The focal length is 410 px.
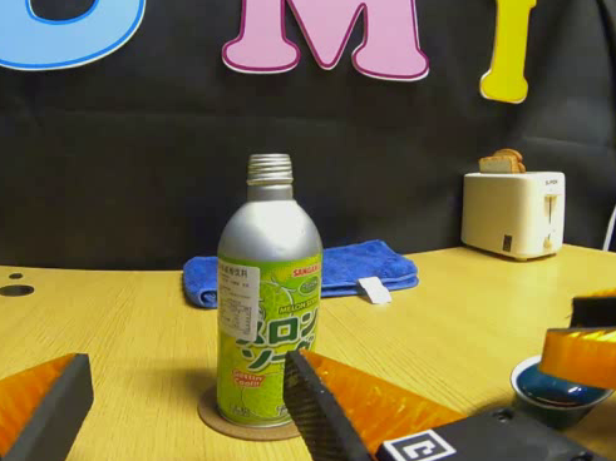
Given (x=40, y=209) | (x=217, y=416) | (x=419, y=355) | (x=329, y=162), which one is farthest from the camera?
(x=329, y=162)

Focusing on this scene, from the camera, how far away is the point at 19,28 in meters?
0.306

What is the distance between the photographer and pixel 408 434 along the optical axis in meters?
0.097

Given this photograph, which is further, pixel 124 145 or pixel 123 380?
pixel 124 145

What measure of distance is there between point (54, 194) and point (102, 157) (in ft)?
0.278

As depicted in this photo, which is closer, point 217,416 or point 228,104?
point 217,416

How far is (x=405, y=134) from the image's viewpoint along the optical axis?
22.18 inches

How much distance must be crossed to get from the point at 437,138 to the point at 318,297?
0.476 m

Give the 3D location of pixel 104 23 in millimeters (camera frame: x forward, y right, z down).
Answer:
(346, -214, -262)

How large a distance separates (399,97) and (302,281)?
435mm

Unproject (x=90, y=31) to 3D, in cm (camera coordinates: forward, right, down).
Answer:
(34.3, -22.9, -25.0)

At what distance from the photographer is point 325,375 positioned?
0.137 metres

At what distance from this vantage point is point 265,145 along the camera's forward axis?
19.26 inches

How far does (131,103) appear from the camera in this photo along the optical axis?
1.322ft

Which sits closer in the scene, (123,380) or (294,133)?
(123,380)

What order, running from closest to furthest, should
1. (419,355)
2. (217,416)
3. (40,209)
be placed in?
1. (217,416)
2. (419,355)
3. (40,209)

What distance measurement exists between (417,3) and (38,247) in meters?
0.657

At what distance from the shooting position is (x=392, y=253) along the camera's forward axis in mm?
578

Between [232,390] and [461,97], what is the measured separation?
1.878 feet

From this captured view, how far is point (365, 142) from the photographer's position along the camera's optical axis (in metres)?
0.542

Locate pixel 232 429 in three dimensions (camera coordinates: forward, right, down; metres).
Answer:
(0.202, -0.032, 0.130)

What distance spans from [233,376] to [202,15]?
42.2 cm

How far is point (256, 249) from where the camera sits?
0.594 ft
